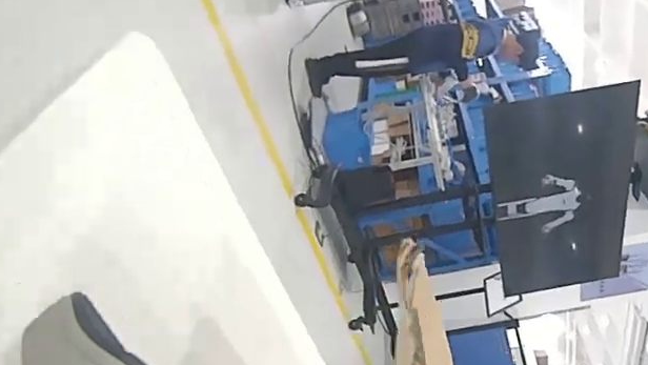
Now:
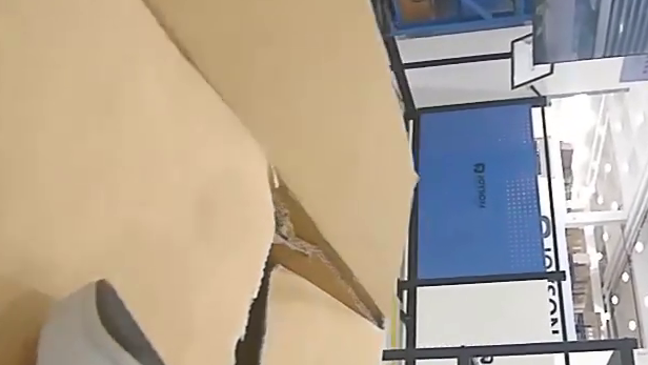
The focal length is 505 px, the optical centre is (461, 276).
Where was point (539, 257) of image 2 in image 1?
out of view
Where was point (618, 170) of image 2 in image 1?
out of view
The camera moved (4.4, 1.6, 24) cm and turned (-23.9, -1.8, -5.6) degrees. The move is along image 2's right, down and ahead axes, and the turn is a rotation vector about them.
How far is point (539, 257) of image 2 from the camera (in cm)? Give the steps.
In image 1: out of view, so can't triangulate
Estimated depth ≈ 293.9 cm
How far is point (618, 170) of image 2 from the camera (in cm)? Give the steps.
In image 1: out of view, so can't triangulate
Estimated depth ≈ 639.6 cm
